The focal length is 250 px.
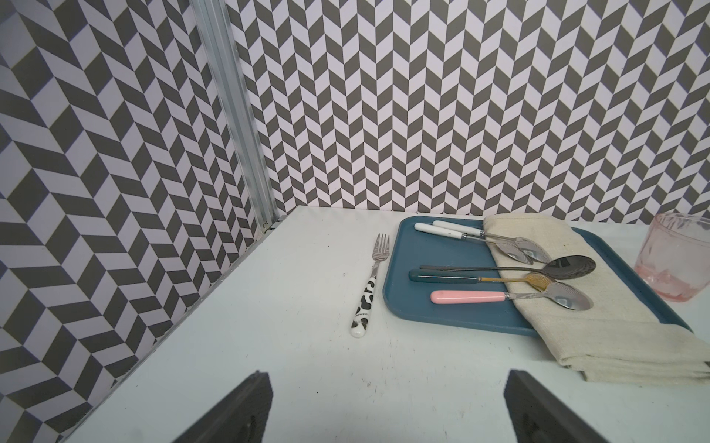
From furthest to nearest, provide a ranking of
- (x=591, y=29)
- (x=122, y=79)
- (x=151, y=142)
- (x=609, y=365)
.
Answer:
(x=591, y=29), (x=151, y=142), (x=122, y=79), (x=609, y=365)

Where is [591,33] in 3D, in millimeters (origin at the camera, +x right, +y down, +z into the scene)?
(334, -271, 366)

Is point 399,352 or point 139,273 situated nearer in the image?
point 399,352

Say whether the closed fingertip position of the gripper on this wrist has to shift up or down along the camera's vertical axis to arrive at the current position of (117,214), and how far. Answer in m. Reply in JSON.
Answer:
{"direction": "up", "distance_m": 0.064}

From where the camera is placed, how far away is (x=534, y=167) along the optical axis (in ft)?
1.52

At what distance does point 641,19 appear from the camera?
0.35 meters

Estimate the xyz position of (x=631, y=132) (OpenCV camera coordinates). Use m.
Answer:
(0.449, -0.151, 0.416)

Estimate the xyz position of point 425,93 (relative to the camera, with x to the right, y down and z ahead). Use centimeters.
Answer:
(10.4, -21.6, 42.8)

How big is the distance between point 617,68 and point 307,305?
1.847ft

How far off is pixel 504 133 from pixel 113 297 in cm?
60.4

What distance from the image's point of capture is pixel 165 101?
33.1 cm

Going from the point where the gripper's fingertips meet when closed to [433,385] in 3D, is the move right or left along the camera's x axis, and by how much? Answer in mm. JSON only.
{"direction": "right", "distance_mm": 61}

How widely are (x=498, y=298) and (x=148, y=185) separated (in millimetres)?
445

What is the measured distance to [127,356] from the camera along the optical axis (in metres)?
0.30

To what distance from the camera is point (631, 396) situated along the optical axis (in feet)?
0.68

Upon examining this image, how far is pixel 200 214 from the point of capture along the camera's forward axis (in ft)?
1.30

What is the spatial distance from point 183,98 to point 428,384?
1.524 feet

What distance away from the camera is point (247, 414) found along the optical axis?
83 mm

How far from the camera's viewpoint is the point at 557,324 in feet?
0.77

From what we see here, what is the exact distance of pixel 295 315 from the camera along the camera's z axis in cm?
29.0

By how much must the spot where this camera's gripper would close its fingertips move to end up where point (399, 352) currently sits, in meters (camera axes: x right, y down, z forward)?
(0.035, 0.066, 0.153)

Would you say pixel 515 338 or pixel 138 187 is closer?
pixel 515 338

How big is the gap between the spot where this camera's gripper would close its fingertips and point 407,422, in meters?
0.14

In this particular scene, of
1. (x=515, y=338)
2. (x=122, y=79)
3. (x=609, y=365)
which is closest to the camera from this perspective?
(x=609, y=365)

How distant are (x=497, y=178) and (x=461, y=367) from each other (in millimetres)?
364

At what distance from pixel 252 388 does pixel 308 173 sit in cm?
46.4
